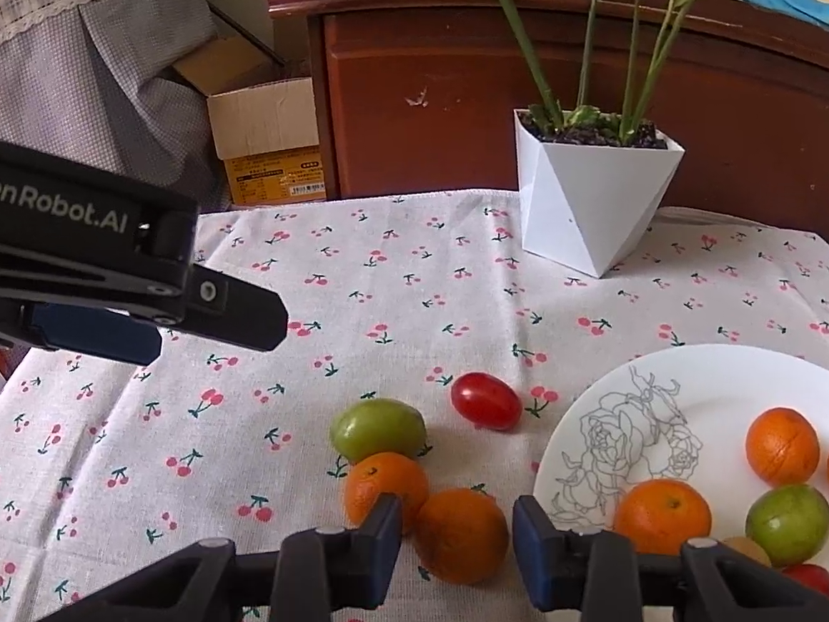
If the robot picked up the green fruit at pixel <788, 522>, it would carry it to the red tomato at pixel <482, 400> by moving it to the left in the frame.
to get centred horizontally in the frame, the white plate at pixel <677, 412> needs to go left.
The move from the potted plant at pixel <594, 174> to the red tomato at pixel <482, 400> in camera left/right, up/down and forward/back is 2.5 in to the left, 4.6 in down and 1.9 in back.
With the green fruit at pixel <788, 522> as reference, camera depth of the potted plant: farther.
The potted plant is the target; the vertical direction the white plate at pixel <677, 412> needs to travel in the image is up.
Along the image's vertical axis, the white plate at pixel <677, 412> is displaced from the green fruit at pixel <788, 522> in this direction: up.
